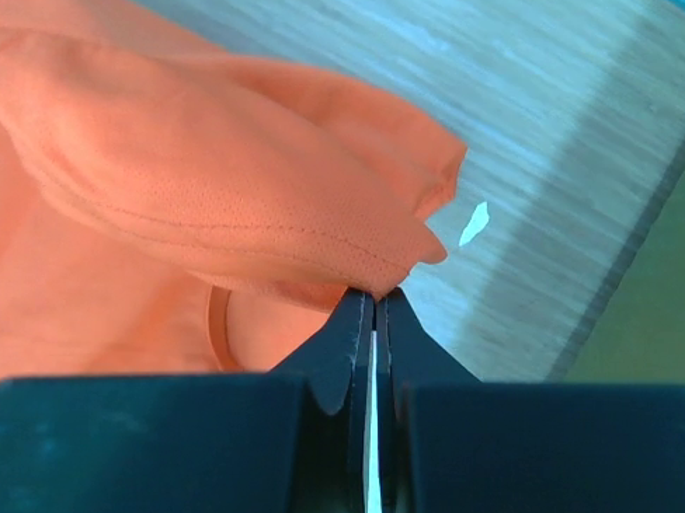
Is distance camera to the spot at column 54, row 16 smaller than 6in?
No.

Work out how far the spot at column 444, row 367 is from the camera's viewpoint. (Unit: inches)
3.5in.

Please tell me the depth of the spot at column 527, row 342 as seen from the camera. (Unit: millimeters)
331mm.

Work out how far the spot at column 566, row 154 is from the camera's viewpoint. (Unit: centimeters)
32.8cm.

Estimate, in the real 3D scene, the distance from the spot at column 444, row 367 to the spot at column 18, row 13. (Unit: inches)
9.0in.

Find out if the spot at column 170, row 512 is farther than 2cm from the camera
Yes.

